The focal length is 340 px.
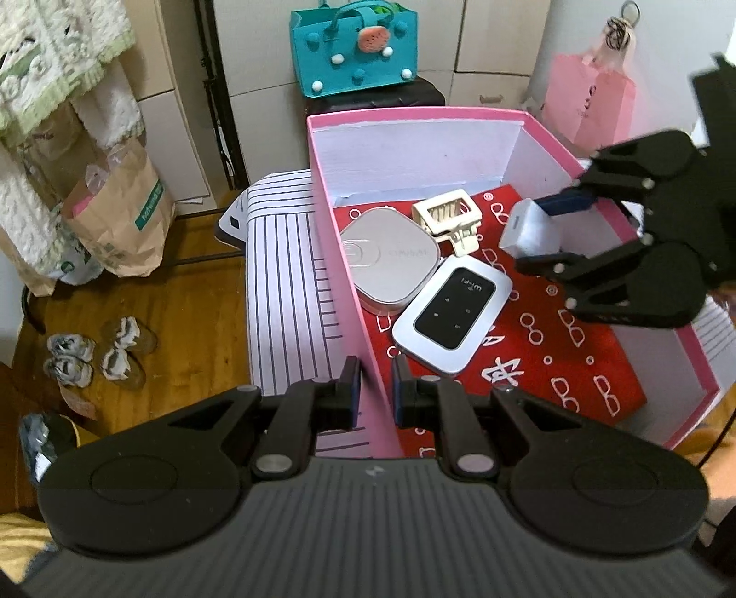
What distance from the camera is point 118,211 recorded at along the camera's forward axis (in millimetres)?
727

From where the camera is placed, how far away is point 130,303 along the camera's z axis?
3.323 ft

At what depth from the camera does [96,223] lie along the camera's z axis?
26.56 inches

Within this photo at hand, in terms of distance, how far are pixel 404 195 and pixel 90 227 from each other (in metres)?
0.84

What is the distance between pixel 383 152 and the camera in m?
0.28

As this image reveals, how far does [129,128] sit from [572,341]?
116.4cm

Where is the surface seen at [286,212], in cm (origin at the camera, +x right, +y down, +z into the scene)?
(-8.3, -7.2, 33.0)

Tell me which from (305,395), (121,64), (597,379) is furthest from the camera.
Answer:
(121,64)

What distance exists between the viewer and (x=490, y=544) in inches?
1.58

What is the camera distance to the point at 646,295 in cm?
13.0

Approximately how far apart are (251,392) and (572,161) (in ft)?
0.94

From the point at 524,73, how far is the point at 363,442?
4.391ft

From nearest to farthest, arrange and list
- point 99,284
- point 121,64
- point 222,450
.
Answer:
point 222,450 < point 121,64 < point 99,284

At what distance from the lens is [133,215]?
77.8 cm

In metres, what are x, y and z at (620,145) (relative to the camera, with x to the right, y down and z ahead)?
(0.170, -0.095, 0.173)

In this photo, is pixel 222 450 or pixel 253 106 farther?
pixel 253 106

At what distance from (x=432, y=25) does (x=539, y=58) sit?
0.49 m

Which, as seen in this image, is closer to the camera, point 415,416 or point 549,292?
point 415,416

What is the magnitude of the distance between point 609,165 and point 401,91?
745 millimetres

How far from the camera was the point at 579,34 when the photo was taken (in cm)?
74.2

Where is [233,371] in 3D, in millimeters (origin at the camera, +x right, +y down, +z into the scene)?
(-387, 246, 903)

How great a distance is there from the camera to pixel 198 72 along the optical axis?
902 millimetres

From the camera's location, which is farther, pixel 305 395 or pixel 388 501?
pixel 305 395
